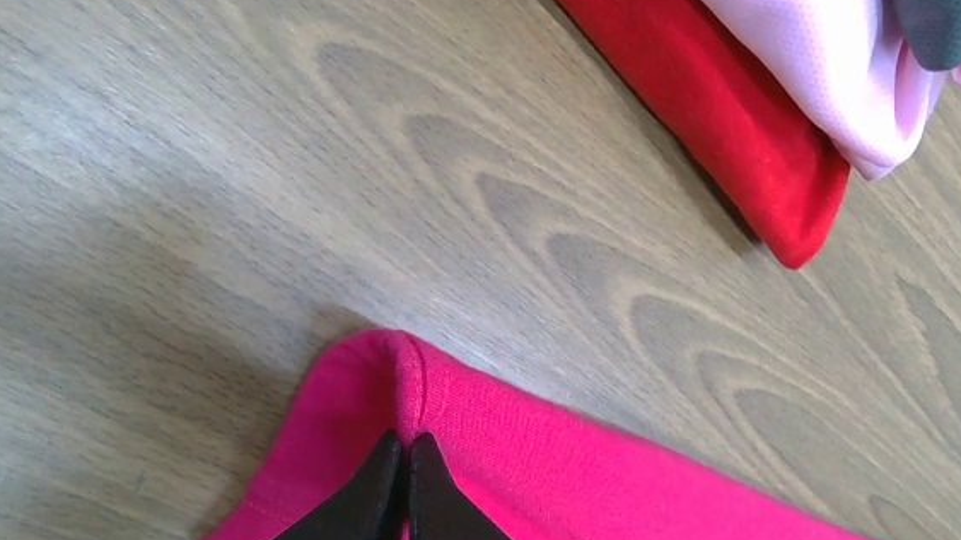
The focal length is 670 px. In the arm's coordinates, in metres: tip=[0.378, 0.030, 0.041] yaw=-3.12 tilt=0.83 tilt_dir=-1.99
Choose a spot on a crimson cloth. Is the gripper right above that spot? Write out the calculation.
Crimson cloth: pixel (780, 170)
Where the gripper would land: (381, 434)
Offset right in the picture ≈ 0.113 m
Offset up in the picture ≈ 0.067 m
Picture right, in the arm's axes = (cos(yaw), sin(yaw)) = (cos(-3.12), sin(-3.12)) = (-1.000, -0.022)
Picture up, in the arm's axes = (-sin(yaw), cos(yaw)) = (0.022, -1.000)
Move = offset right × picture right + offset up × picture up = 0.113 × (-1.000, -0.022) + 0.067 × (0.022, -1.000) = (-0.112, -0.069) m
New position = tip + move = (0.378, 0.030) + (-0.112, -0.069) = (0.266, -0.039) m
Distance to move = √((-0.112)² + (-0.069)²) = 0.132 m
Lined up (within 0.02 m)? 0.132 ≥ 0.02, so no
